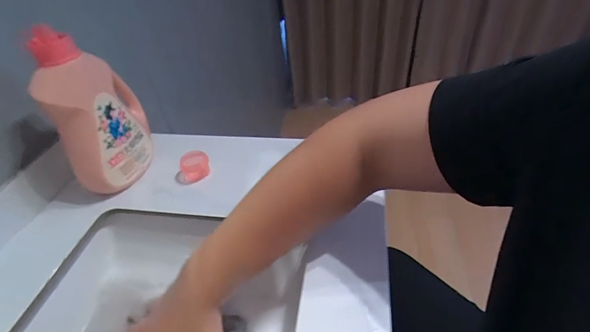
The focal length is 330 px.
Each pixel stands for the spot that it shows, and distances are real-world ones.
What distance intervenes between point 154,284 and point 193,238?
0.084 m

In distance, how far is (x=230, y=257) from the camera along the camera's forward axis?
348mm

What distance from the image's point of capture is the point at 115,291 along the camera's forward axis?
1.518 ft

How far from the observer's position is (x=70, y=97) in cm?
40.2

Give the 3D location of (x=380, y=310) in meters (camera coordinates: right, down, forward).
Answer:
(0.086, 0.145, 0.331)

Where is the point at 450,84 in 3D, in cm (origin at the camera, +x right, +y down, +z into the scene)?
(13.9, -7.3, 29.3)

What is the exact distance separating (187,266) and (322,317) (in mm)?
152

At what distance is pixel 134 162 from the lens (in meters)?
0.499

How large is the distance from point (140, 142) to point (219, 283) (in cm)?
27.9

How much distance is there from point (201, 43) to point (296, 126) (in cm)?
56.1

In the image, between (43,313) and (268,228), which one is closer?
(268,228)

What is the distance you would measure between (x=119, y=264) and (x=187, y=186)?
0.486 ft

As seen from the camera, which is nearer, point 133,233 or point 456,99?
point 456,99

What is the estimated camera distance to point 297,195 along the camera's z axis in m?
0.337

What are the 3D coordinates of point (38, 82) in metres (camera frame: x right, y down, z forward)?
(-0.300, -0.098, 0.383)

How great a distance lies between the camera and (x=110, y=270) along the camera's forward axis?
477 mm

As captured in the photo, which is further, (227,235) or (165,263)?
(165,263)

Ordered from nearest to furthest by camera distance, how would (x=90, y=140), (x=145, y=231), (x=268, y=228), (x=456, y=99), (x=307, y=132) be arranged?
(x=456, y=99) < (x=268, y=228) < (x=90, y=140) < (x=145, y=231) < (x=307, y=132)

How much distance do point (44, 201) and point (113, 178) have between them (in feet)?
0.344

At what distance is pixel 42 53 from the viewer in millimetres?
388

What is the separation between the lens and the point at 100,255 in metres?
0.486

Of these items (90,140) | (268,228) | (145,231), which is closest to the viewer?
(268,228)

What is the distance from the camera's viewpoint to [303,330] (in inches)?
12.94
